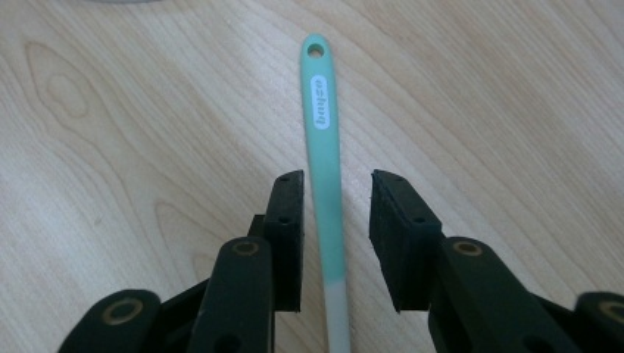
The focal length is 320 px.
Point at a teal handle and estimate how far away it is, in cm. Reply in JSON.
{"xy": [317, 62], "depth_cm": 14.5}
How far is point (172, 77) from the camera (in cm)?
14.8
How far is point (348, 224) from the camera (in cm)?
14.2
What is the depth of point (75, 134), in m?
0.14
